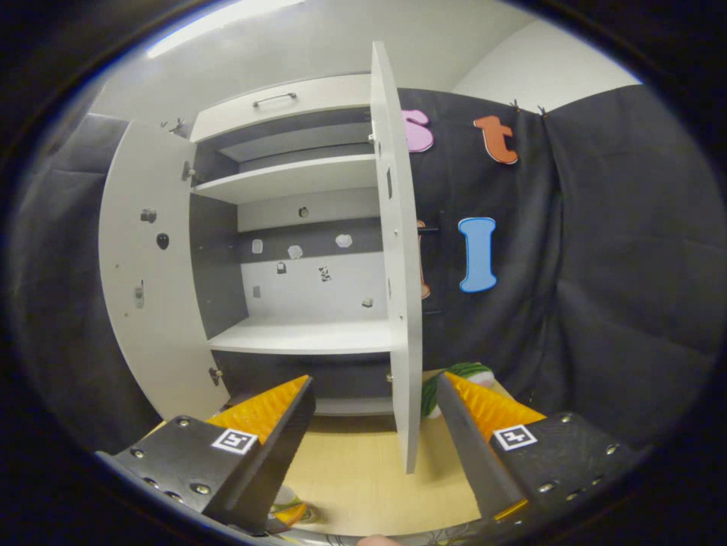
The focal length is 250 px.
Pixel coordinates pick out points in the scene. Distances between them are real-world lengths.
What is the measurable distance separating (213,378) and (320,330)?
34.6 centimetres

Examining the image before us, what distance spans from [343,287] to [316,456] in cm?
61.9

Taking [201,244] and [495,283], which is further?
[495,283]

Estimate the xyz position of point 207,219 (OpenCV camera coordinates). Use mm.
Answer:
(-441, -172, 564)

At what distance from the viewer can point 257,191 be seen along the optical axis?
2.018 feet

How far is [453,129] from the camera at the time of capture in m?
0.75

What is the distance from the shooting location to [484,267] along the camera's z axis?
85.8cm

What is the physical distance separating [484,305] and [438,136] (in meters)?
0.79

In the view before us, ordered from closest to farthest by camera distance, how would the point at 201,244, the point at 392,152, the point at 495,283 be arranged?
the point at 392,152 < the point at 201,244 < the point at 495,283

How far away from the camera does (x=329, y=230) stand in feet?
2.51

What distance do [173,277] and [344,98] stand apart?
0.60 meters

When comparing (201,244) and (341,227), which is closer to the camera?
(201,244)

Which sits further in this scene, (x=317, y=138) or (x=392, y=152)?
(x=317, y=138)

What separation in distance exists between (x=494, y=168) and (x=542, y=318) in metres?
0.79

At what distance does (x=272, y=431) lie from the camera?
80 millimetres

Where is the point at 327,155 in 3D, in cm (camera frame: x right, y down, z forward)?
(-12.4, -44.8, 72.0)

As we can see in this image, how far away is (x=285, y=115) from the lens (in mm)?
442

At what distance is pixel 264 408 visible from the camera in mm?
100

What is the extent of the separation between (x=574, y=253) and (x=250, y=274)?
1296 mm

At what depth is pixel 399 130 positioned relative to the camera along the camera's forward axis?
201 millimetres

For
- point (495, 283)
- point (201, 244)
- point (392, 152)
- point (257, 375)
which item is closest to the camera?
point (392, 152)

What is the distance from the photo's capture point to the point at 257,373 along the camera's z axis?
72.0 cm

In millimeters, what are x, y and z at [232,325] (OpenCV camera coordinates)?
(-418, 185, 671)
